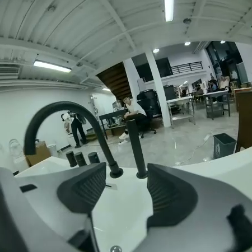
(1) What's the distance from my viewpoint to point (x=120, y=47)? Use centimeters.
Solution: 222.6 cm
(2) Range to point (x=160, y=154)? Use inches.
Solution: 54.4 in
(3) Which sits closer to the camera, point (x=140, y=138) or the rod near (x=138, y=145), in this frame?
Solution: The rod near (x=138, y=145)
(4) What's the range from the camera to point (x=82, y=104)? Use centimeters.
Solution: 422.9 cm
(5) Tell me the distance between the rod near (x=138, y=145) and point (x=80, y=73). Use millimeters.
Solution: 4149 mm
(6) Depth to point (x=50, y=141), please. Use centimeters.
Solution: 256.2 cm
